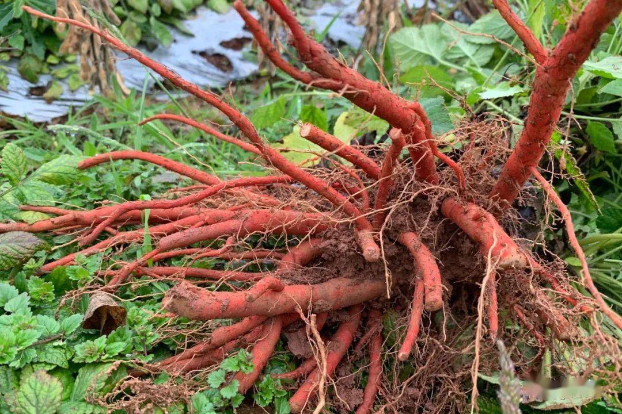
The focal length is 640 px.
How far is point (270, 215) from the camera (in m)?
0.891
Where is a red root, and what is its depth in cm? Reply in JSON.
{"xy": [270, 299], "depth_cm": 80.3}
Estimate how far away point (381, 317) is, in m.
0.892
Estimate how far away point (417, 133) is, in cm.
76.3
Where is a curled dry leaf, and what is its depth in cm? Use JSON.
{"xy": [103, 313], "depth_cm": 83.4}
